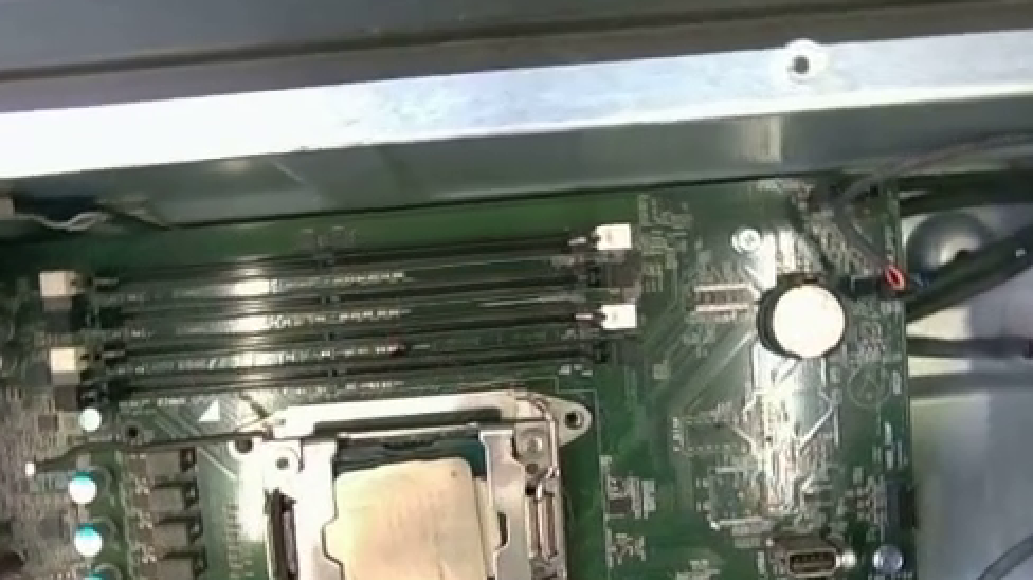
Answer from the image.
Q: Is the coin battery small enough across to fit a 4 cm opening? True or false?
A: True.
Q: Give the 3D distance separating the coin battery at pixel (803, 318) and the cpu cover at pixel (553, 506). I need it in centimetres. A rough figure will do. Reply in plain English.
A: Just about 9 cm.
